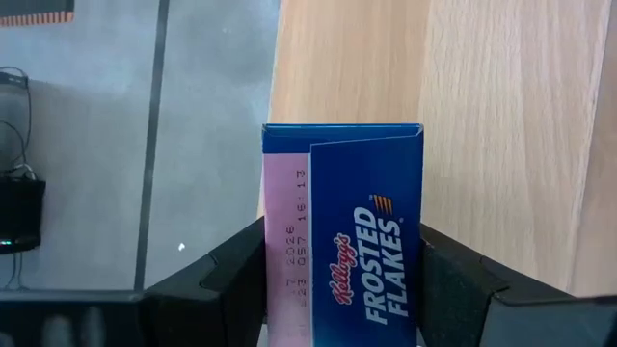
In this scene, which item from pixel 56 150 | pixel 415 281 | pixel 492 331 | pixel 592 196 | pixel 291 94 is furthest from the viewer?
pixel 56 150

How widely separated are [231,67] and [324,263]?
1550 millimetres

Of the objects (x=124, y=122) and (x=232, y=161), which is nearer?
(x=232, y=161)

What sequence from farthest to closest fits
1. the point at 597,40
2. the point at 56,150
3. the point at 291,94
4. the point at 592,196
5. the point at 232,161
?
the point at 56,150, the point at 232,161, the point at 592,196, the point at 291,94, the point at 597,40

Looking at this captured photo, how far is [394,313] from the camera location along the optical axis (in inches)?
3.17

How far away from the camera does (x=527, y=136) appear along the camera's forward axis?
168mm

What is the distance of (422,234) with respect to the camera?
3.45 inches

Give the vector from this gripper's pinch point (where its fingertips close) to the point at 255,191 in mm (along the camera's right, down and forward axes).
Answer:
(-260, 50, 1323)

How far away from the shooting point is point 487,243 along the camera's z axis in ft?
0.58

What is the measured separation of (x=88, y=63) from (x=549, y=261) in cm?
242.1

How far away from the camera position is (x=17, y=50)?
2232 mm

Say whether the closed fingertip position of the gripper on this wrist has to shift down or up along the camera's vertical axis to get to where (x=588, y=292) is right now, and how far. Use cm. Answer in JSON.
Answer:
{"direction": "down", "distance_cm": 8.4}

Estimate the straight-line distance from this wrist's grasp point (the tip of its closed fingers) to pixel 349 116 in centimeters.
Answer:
11.5

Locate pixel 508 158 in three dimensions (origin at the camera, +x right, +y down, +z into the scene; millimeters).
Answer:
(110, -10, 172)

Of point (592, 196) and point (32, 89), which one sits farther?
point (32, 89)

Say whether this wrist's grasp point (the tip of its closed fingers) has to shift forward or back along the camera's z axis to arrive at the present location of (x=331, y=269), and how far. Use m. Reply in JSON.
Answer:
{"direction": "back", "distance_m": 0.029}

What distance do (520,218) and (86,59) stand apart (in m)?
2.43

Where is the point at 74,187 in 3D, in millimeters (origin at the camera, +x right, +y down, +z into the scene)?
(-1493, 71, 1956)

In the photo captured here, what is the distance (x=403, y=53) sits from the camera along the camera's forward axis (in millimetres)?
194

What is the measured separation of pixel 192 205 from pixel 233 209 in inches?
9.92

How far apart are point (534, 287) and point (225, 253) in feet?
0.22

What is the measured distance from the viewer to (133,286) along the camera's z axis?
173.9 cm

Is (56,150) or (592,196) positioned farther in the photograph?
(56,150)

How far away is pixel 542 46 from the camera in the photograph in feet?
0.54

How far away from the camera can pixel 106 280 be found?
1827 mm

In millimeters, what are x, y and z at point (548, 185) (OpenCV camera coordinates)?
(127, 5, 165)

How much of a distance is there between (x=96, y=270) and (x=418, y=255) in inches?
89.94
